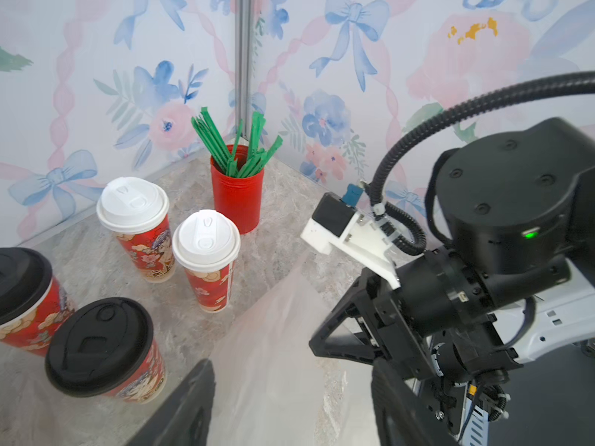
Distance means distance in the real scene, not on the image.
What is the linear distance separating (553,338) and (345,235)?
32.3cm

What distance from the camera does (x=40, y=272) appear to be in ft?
0.899

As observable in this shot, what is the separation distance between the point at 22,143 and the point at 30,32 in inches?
6.31

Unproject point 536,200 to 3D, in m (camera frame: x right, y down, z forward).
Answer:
(0.115, -0.010, 0.121)

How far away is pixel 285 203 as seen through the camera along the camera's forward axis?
2.115ft

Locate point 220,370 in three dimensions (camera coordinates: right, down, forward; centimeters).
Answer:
(-12.3, 22.0, 39.5)

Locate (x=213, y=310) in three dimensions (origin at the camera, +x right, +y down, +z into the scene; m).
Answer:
(-0.150, 0.146, 0.441)

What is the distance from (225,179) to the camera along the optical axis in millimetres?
473

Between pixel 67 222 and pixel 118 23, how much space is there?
0.362 m

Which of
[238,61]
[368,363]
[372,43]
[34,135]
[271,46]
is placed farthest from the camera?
[238,61]

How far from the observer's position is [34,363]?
357 mm

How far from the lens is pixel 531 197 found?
12.3cm

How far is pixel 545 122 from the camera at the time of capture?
0.136m

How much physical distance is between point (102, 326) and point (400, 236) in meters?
0.294

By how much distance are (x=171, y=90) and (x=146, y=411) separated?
1.973 ft

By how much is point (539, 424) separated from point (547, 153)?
561mm

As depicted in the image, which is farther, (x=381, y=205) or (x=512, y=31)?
(x=512, y=31)

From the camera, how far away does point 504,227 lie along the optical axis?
0.407ft

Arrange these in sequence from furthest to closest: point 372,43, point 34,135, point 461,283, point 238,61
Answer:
point 238,61, point 372,43, point 34,135, point 461,283

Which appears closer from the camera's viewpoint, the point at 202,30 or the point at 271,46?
the point at 202,30

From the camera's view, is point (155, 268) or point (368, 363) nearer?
point (368, 363)

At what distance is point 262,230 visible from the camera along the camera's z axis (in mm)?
576

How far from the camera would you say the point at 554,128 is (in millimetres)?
132
